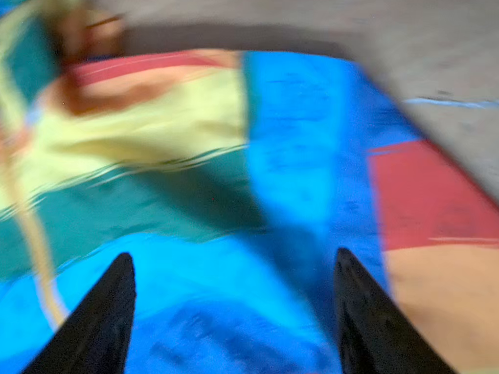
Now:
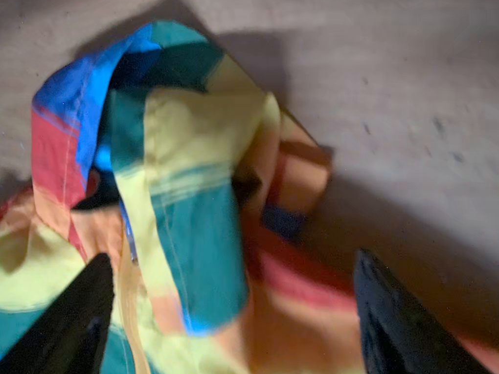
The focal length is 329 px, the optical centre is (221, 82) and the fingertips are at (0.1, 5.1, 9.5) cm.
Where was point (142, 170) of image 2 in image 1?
out of view
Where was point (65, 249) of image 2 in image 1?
out of view
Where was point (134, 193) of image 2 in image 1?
out of view
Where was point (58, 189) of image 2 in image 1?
out of view
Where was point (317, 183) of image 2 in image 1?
[111, 32]
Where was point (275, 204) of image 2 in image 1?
[91, 55]
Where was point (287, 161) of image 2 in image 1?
[92, 30]
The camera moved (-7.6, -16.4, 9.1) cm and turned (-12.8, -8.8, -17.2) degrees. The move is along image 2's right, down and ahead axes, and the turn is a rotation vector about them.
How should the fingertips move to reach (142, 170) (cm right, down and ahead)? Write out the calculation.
Same point in image 1: out of view, so can't triangulate
Depth by eye: about 16.1 cm
Right of the camera: about -3.9 cm
Down from the camera: about 4.1 cm
Offset = (right, down, depth) - fingertips = (-3.9, 4.1, 16.1) - (0.1, 5.1, 9.5) = (-4.0, -1.0, 6.6) cm
Between the fingers? no
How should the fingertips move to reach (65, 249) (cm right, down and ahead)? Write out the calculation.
Same point in image 1: out of view, so can't triangulate
Depth by eye: about 23.7 cm
Right of the camera: about -11.3 cm
Down from the camera: about 11.3 cm
Offset = (right, down, depth) - fingertips = (-11.3, 11.3, 23.7) - (0.1, 5.1, 9.5) = (-11.4, 6.2, 14.2) cm
Between the fingers? no
